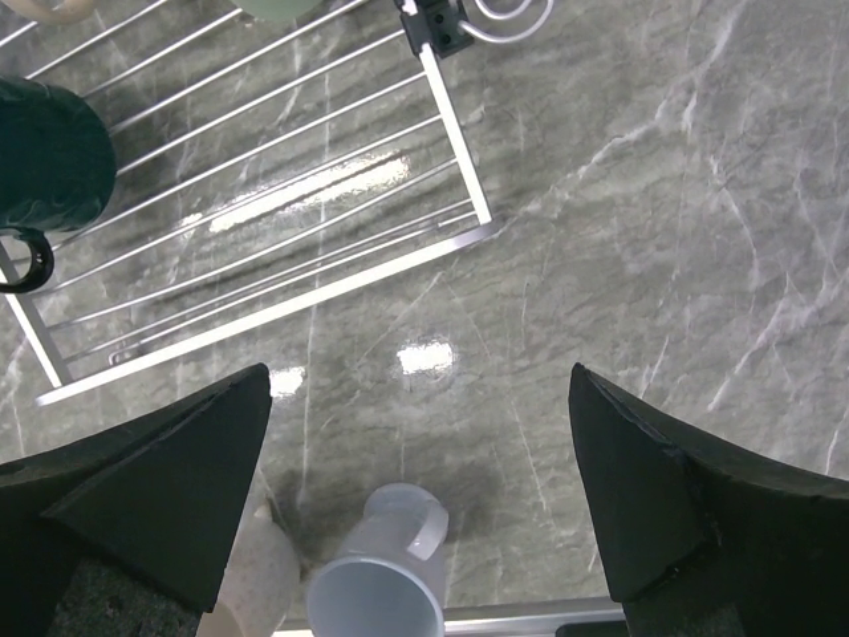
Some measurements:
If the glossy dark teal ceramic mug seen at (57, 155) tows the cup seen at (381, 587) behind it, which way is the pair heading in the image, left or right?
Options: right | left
left
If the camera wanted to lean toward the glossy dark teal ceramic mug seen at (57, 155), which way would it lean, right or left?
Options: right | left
left
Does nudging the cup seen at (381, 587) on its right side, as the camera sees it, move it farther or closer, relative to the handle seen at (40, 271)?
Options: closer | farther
closer
